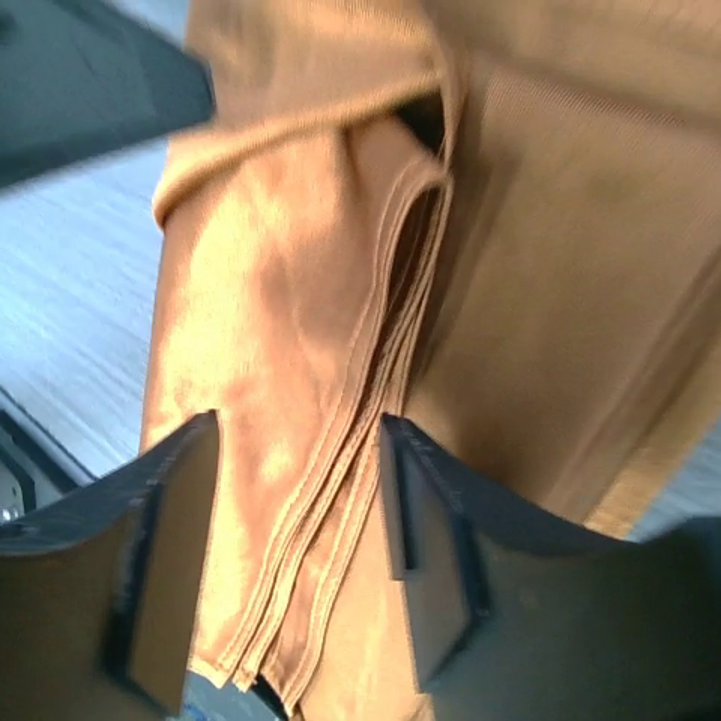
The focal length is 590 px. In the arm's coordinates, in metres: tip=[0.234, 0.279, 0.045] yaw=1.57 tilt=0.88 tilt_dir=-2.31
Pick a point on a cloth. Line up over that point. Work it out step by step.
Cloth: pixel (493, 221)
Going straight down, the gripper lands at: (336, 413)
Gap right in the picture ≈ 0.033 m
Gap up in the picture ≈ 0.053 m
Picture right, in the arm's axes = (cos(yaw), sin(yaw)) = (cos(1.57), sin(1.57)) = (0.001, 1.000)
Picture up, in the arm's axes = (-sin(yaw), cos(yaw)) = (-1.000, 0.001)
Move = gap right × picture right + gap up × picture up = 0.033 × (0.001, 1.000) + 0.053 × (-1.000, 0.001) = (-0.053, 0.033) m
New position = tip + move = (0.234, 0.279) + (-0.053, 0.033) = (0.181, 0.312) m
Distance to move = √((-0.053)² + 0.033²) = 0.062 m
Lined up before the move (within 0.02 m)? 0.062 ≥ 0.02, so no
